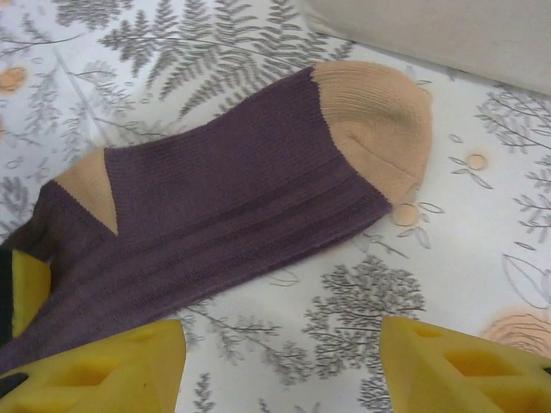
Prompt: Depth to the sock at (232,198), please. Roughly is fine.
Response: Roughly 0.16 m

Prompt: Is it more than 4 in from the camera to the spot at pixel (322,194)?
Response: Yes

